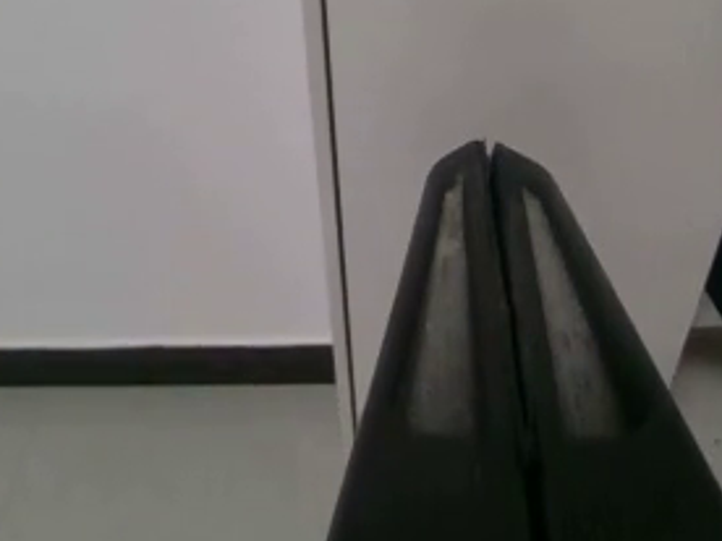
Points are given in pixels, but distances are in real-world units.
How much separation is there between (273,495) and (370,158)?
616mm

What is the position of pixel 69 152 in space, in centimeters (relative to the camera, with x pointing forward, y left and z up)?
(84.2, 28.1, 11.5)

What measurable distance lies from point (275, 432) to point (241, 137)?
0.392 meters

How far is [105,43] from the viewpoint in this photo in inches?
29.55

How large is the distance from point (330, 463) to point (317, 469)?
0.053 ft

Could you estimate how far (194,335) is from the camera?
3.404 ft

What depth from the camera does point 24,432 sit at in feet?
3.488

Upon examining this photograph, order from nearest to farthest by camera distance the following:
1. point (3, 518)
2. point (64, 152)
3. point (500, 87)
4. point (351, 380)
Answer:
point (500, 87), point (351, 380), point (64, 152), point (3, 518)

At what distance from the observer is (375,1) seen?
411 mm

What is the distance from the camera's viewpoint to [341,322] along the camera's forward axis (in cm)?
58.5

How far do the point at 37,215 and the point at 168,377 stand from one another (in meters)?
0.277

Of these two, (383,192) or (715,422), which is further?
(715,422)

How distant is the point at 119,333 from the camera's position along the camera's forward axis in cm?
103.4

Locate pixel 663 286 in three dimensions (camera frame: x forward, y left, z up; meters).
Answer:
(0.574, -0.207, -0.011)

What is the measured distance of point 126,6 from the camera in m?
0.724

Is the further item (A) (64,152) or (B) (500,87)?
(A) (64,152)

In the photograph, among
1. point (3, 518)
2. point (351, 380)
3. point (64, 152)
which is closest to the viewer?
point (351, 380)

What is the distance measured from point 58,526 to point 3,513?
6.8 cm

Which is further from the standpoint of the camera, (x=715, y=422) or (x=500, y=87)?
(x=715, y=422)

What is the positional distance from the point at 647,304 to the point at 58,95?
0.549 metres

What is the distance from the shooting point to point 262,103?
0.792m

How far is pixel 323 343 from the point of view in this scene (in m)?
1.031

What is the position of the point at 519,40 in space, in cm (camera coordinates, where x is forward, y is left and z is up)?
(42.9, -8.1, 11.8)
